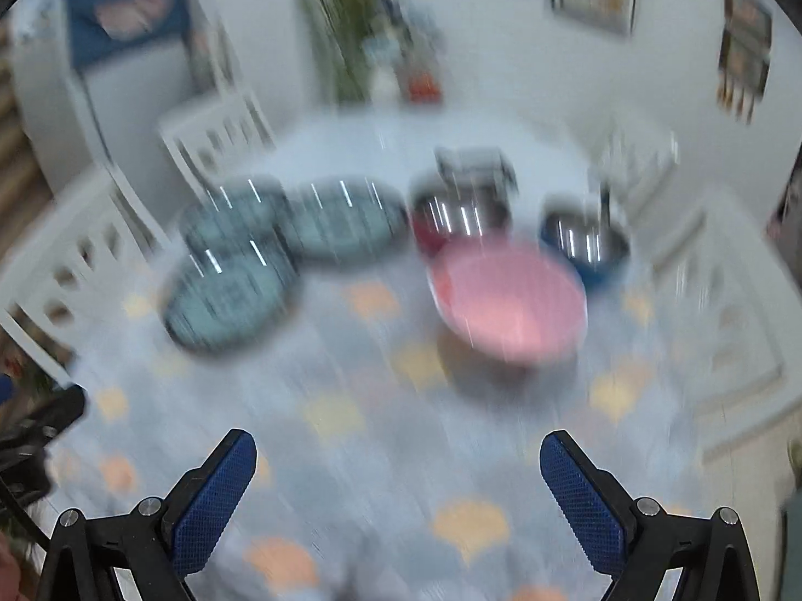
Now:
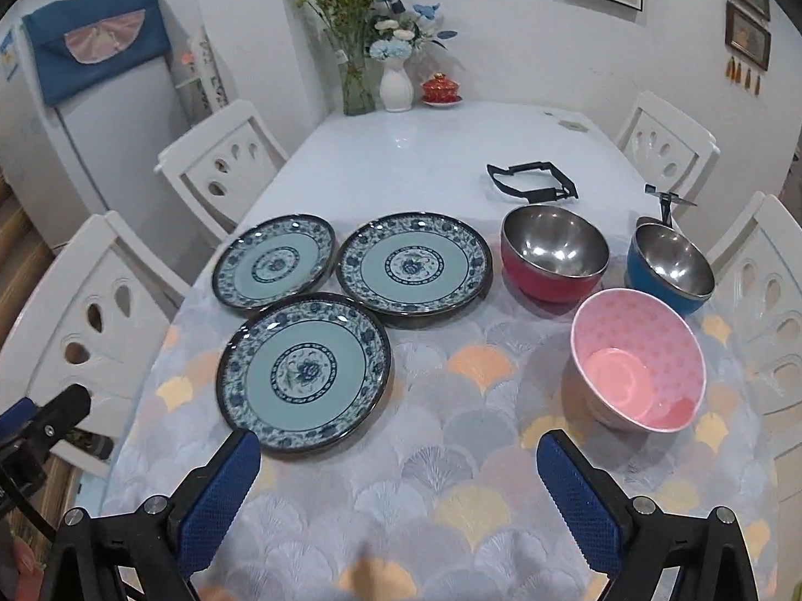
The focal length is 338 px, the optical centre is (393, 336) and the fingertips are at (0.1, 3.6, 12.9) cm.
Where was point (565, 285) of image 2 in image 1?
[459, 243]
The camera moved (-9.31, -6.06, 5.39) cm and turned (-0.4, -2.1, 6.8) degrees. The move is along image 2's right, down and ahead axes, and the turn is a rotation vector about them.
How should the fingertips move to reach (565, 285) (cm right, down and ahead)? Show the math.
Same point in image 1: (459, 243)
Lens distortion: too large to triangulate
Depth by eye ≈ 28.0 cm
Right of the camera ≈ 15.8 cm
Down from the camera ≈ -4.7 cm
From the fingertips = (right, down, depth) − fingertips = (15.8, -4.7, 28.0) − (0.1, 3.6, 12.9) = (15.7, -8.3, 15.1) cm
Between the fingers? no
